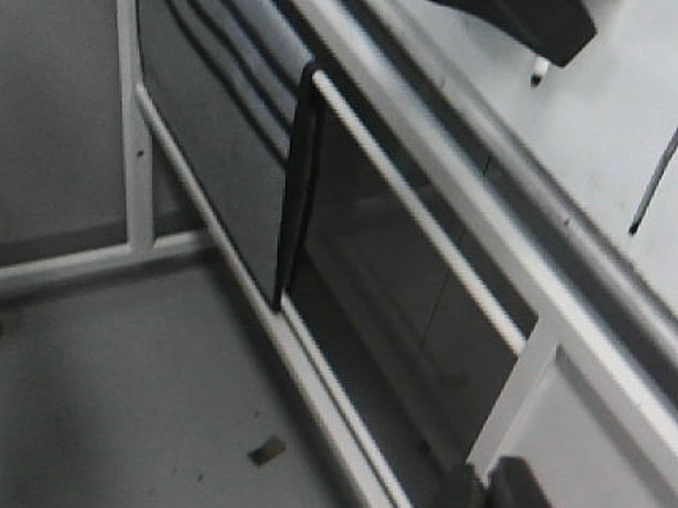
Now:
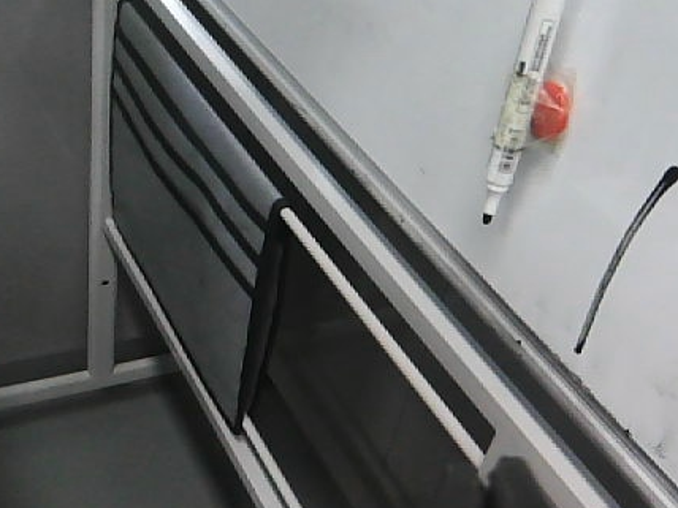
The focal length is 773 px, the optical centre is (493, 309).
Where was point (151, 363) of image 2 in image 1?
[190, 237]
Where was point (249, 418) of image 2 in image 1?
[287, 296]
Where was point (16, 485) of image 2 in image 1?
[65, 353]
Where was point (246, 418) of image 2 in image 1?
[284, 296]
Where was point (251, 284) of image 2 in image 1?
[284, 155]
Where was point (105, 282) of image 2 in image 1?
[140, 153]
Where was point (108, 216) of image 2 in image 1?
[139, 82]
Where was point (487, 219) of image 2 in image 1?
[536, 81]
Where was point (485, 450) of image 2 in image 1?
[527, 336]
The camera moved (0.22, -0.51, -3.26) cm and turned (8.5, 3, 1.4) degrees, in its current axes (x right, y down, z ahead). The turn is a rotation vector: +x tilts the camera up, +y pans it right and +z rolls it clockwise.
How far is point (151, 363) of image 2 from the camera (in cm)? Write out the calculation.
Same point in image 1: (190, 237)
Lens distortion: small
Without the rotation = (190, 237) rotated by (-8.5, -3, -1.4) degrees = (143, 360)
Disparity in x = 143 − 151 = -8 px, too small to triangulate
Depth by eye ≈ 128.6 cm
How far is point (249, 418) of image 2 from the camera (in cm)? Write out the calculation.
Same point in image 1: (287, 296)
Lens distortion: small
Without the rotation = (287, 296) rotated by (-8.5, -3, -1.4) degrees = (242, 418)
Disparity in x = 242 − 249 = -7 px, too small to triangulate
Depth by eye ≈ 79.5 cm
